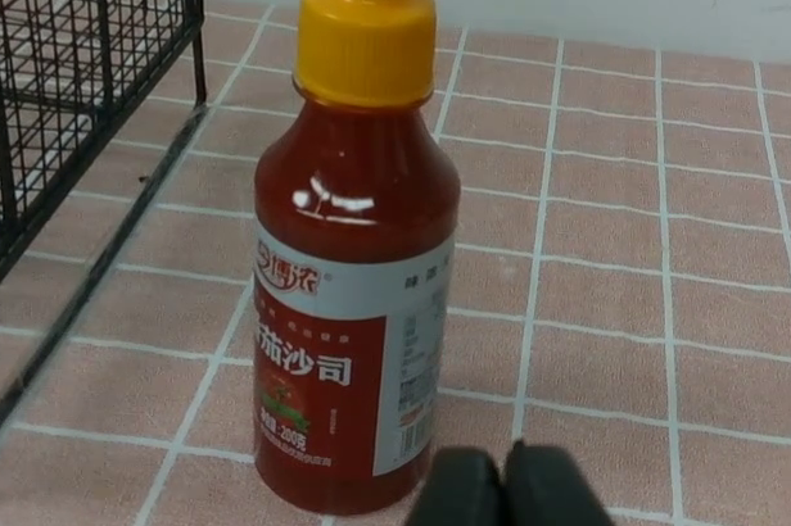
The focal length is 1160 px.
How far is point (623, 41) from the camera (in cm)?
60.6
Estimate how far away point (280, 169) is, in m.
0.277
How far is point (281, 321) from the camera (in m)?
0.290
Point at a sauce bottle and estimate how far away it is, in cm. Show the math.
Pixel: (353, 261)
Edges: (254, 189), (460, 192)
Span in the image = √((460 - 254)² + (192 - 189)²) = 206 px
Physical span ≈ 5.0 cm
Distance from the camera = focal length × physical span / span in the image = 1160 × 5.0 / 206 = 28.2 cm
